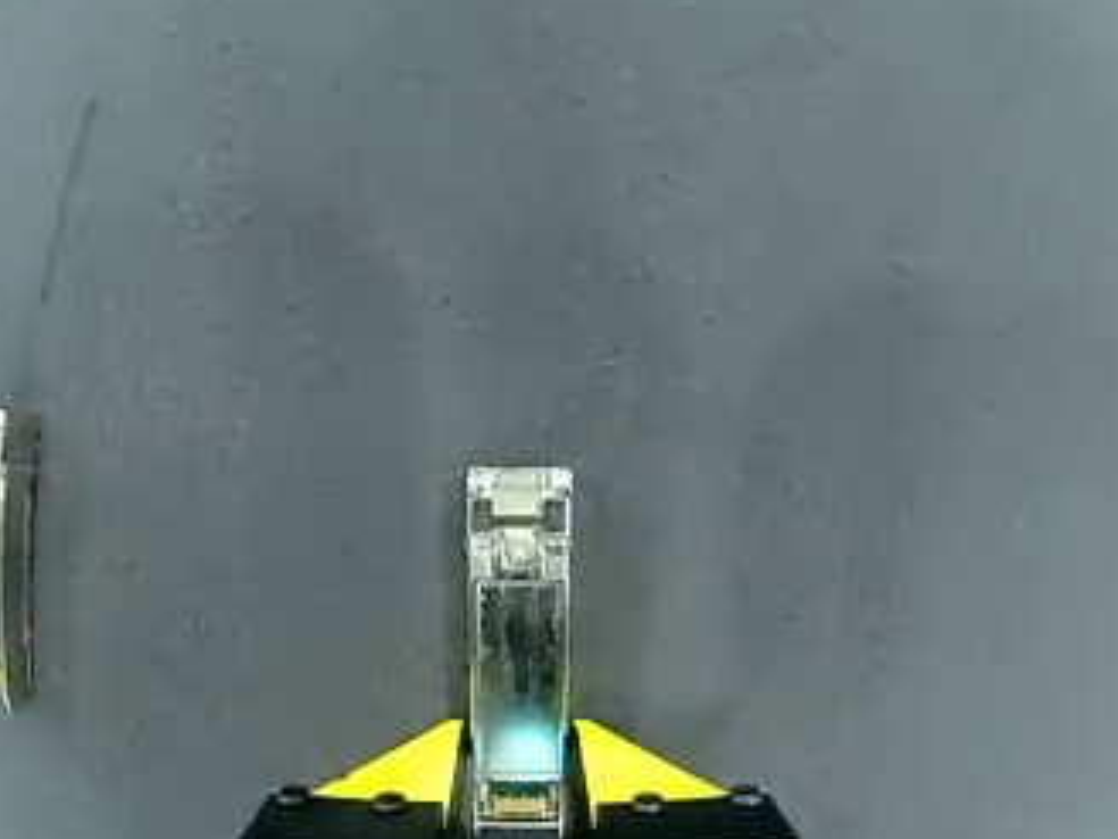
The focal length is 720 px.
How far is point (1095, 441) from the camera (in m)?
0.103
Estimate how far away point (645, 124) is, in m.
0.109
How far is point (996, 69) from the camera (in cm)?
10.7
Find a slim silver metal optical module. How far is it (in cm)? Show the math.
Location: (523, 619)
Edge pixels: (468, 648), (567, 648)
Apparent size = 567 - 468 = 99 px
Actual size ~ 1.5 cm
Distance = focal length * actual size / apparent size = 720 * 1.5 / 99 = 10.9 cm
